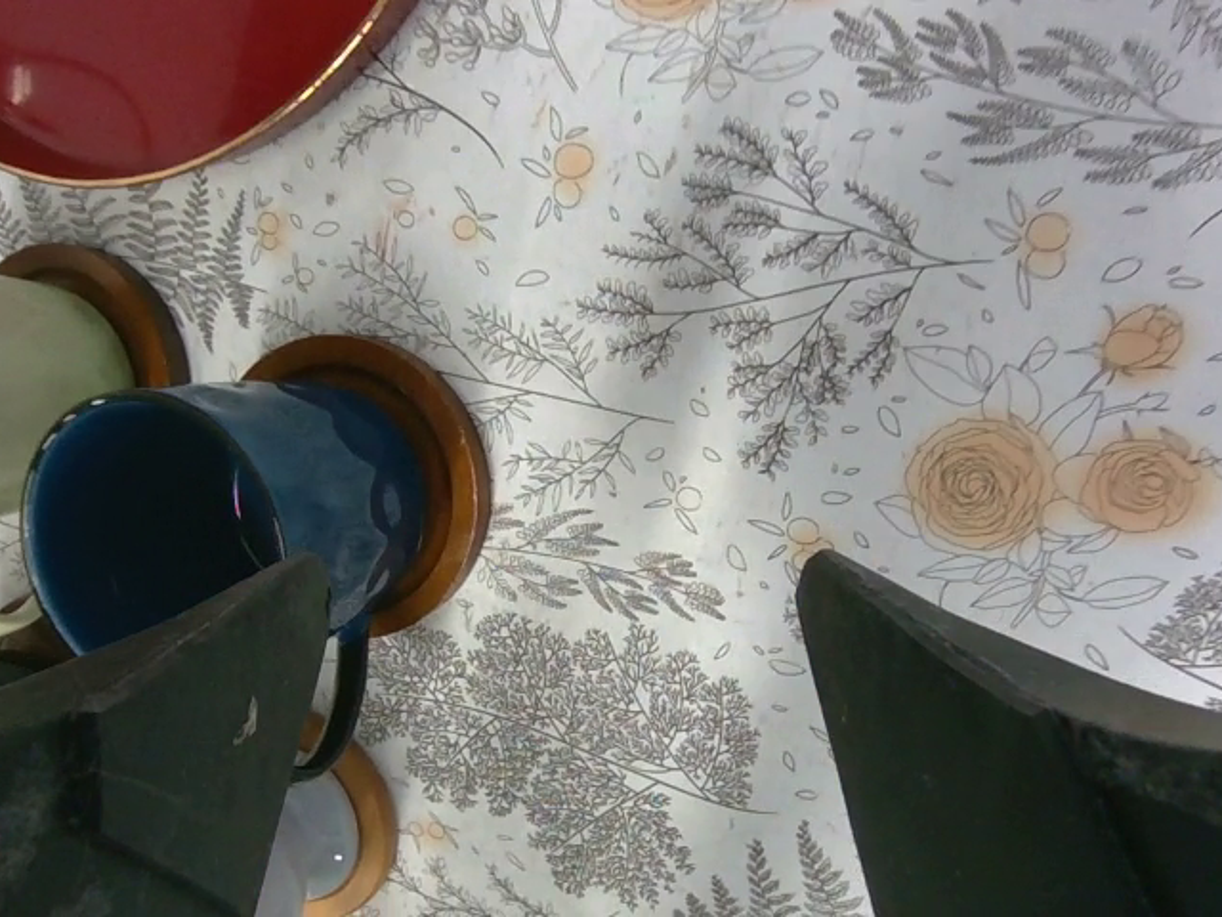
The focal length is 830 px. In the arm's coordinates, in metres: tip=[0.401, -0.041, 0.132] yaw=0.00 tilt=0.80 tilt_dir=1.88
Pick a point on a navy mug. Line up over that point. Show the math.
Navy mug: pixel (197, 482)
Where the gripper would land: (682, 479)
Offset right in the picture ≈ -0.162 m
Offset up in the picture ≈ -0.002 m
Picture right, in the arm's axes = (cos(yaw), sin(yaw)) = (cos(0.00), sin(0.00)) = (1.000, 0.000)
Picture up, in the arm's axes = (-sin(yaw), cos(yaw)) = (0.000, 1.000)
Move = offset right · picture right + offset up · picture up = -0.162 · (1.000, 0.000) + (-0.002) · (0.000, 1.000) = (-0.162, -0.002) m
Target = tip + move = (0.401, -0.041) + (-0.162, -0.002) = (0.239, -0.043) m
Distance to move = √((-0.162)² + (-0.002)²) = 0.162 m
Already lined up (within 0.02 m)? 0.162 ≥ 0.02, so no
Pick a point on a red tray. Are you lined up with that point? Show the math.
Red tray: pixel (90, 90)
Where the gripper would land: (682, 479)
Offset right in the picture ≈ -0.226 m
Offset up in the picture ≈ 0.142 m
Picture right, in the arm's axes = (cos(yaw), sin(yaw)) = (cos(0.00), sin(0.00)) = (1.000, 0.000)
Picture up, in the arm's axes = (-sin(yaw), cos(yaw)) = (0.000, 1.000)
Move = offset right · picture right + offset up · picture up = -0.226 · (1.000, 0.000) + 0.142 · (0.000, 1.000) = (-0.226, 0.142) m
Target = tip + move = (0.401, -0.041) + (-0.226, 0.142) = (0.175, 0.101) m
Distance to move = √((-0.226)² + 0.142²) = 0.267 m
Lined up (within 0.02 m)? 0.267 ≥ 0.02, so no
